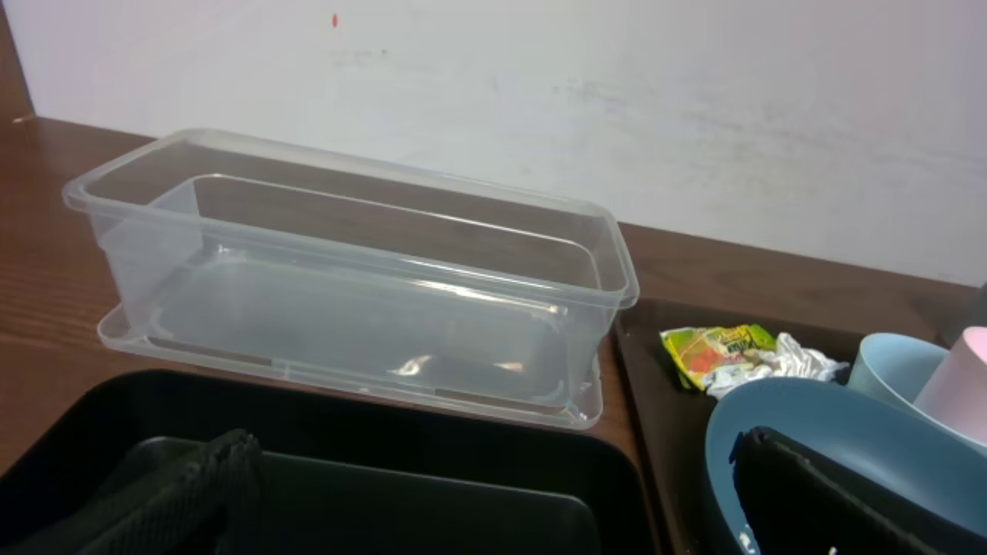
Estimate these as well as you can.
<question>If the arm must grab whichever item is horizontally nearer the right edge of the image, which does it take, the white tissue at (793, 361) or the glossy pink cup at (950, 400)?</question>
<answer>the glossy pink cup</answer>
<question>From the camera's angle, does the white tissue at (793, 361) head right if it's pushed at the glossy pink cup at (950, 400)?</question>
<answer>yes</answer>
